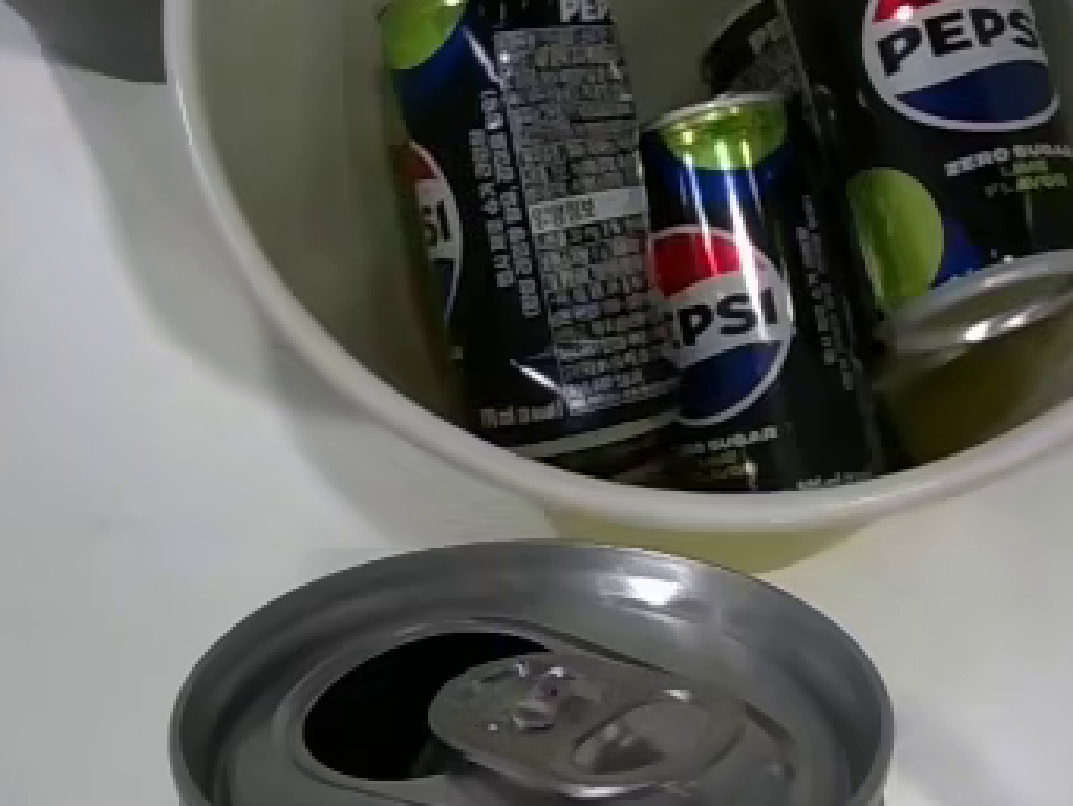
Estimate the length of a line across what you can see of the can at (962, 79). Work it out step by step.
Real span: about 5.0 cm
Edge pixels: (818, 125), (1046, 53)
Span in pixels = sqrt((1046 - 818)^2 + (125 - 53)^2) = 239 px
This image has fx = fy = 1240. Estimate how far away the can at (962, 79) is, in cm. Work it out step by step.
Depth = focal length * real span / span in pixels = 1240 * 5.0 / 239 = 25.9 cm
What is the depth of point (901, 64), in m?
0.263
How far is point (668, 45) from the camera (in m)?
0.370
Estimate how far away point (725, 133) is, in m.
0.266
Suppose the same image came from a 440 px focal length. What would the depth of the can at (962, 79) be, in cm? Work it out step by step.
Depth = focal length * real span / span in pixels = 440 * 5.0 / 239 = 9.2 cm
